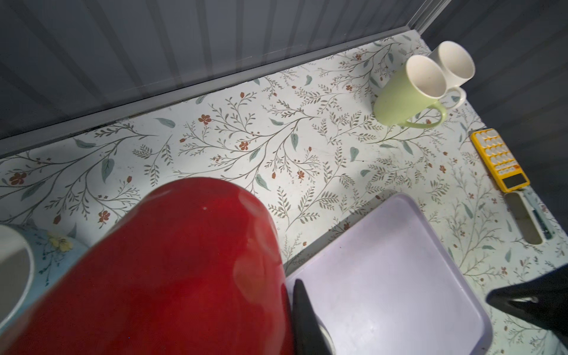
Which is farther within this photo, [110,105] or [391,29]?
[391,29]

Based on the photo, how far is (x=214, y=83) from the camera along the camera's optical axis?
0.37 meters

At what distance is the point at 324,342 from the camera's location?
6.1 centimetres

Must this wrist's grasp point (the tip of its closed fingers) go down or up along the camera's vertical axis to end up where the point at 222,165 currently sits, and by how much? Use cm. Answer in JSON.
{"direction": "up", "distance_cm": 6.8}

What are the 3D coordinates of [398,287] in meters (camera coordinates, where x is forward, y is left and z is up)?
(0.324, -0.187, -0.168)

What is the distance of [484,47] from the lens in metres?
0.48

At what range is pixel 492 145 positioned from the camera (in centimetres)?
46.3

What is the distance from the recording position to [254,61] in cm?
39.8

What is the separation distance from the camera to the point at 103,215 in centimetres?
26.1

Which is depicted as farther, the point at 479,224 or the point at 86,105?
the point at 479,224

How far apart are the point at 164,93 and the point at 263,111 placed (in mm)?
172

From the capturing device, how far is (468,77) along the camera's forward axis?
365 mm

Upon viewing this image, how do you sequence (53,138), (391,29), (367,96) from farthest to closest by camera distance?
(391,29)
(367,96)
(53,138)

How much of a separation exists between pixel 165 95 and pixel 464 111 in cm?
66.7

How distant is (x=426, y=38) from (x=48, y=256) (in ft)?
2.80

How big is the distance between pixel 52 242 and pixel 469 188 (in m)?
0.66

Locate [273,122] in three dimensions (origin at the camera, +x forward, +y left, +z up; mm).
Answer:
(360, 19, 93)

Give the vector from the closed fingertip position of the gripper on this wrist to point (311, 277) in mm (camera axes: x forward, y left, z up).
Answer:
(203, -42, -88)

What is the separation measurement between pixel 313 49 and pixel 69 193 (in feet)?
1.63

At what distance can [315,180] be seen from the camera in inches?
13.69

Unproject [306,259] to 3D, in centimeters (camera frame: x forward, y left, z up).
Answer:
(30.6, -3.3, -11.7)

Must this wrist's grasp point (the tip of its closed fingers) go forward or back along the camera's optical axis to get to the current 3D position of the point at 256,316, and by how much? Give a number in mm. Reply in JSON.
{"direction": "back", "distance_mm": 34}

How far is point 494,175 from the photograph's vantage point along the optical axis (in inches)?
17.17

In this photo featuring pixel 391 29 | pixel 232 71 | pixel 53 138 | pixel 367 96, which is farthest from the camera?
pixel 391 29

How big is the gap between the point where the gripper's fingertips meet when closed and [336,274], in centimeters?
24.5

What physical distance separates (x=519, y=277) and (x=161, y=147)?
2.258 feet
